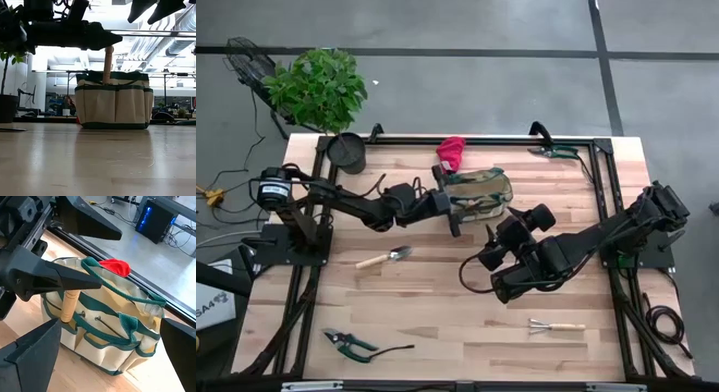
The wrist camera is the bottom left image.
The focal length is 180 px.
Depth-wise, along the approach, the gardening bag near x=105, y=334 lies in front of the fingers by 0.12 m.
